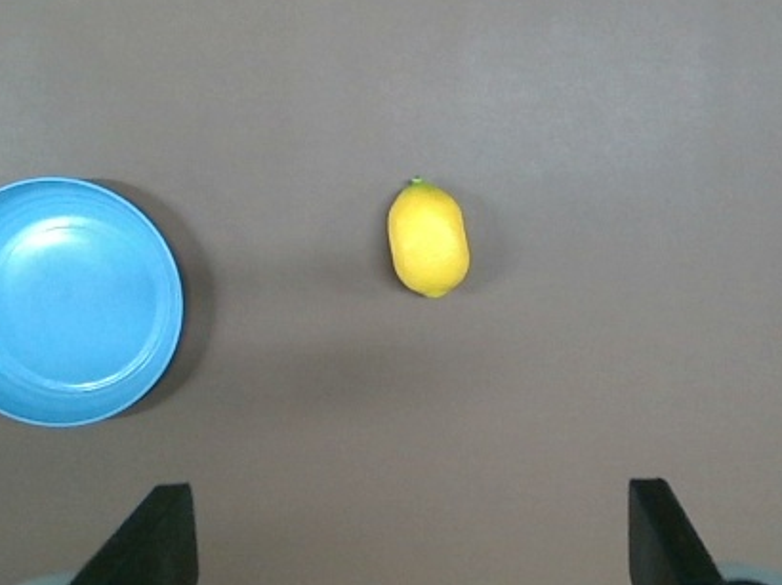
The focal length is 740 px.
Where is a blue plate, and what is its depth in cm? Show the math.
Pixel: (52, 284)
Edge pixels: (55, 178), (55, 425)
Size in pixels = 425 - 178 = 247 px
True size ≈ 19.6 cm
Depth = focal length · true size / size in pixels = 740 · 19.6 / 247 = 58.7 cm
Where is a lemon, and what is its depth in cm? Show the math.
Pixel: (430, 248)
Edge pixels: (416, 177), (438, 295)
Size in pixels = √((438 - 416)² + (295 - 177)²) = 120 px
True size ≈ 9.3 cm
Depth = focal length · true size / size in pixels = 740 · 9.3 / 120 = 57.4 cm
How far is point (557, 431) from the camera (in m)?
0.613
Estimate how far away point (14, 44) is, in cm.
58.6
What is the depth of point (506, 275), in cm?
60.5
